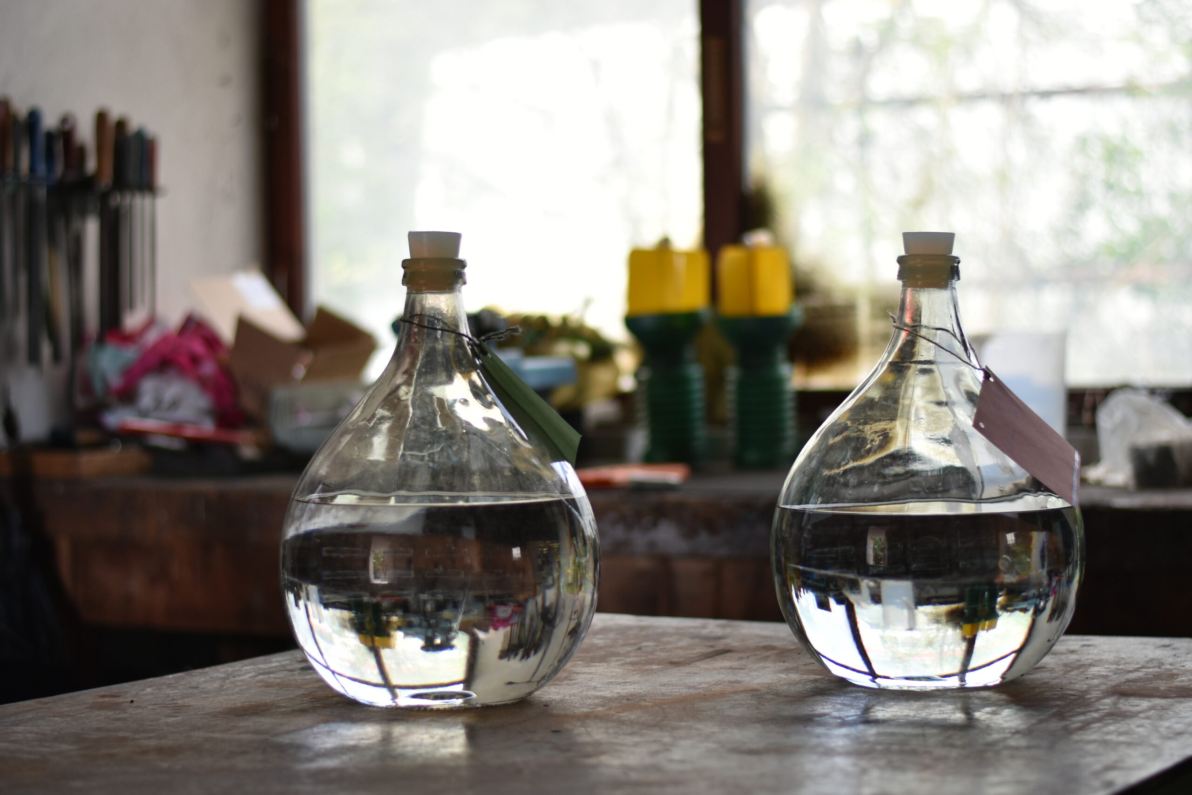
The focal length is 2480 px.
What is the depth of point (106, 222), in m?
4.286
